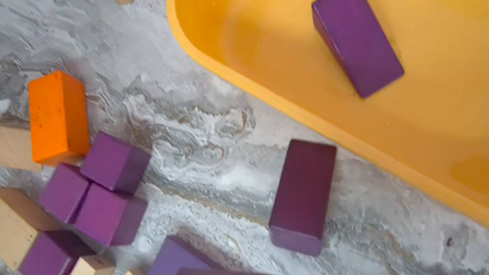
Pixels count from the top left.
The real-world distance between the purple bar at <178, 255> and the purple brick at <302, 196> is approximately 0.084 m.
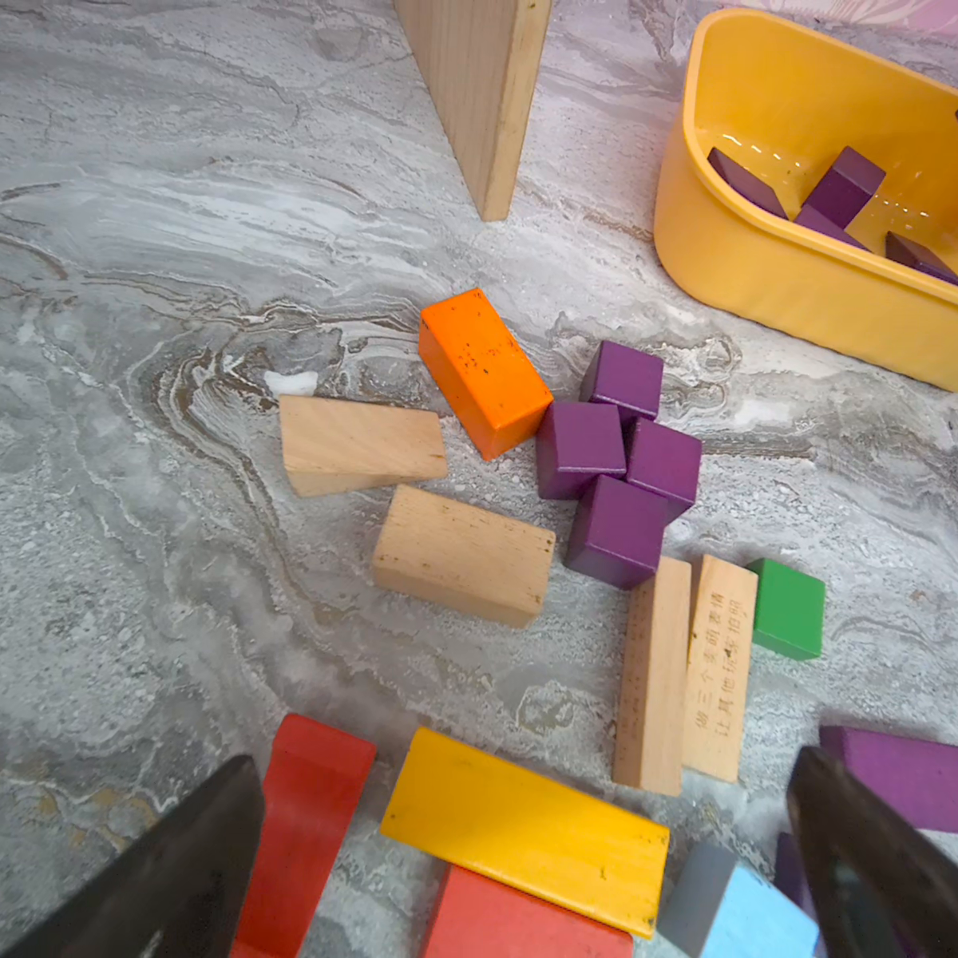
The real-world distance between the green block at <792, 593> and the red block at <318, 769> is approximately 0.186 m.
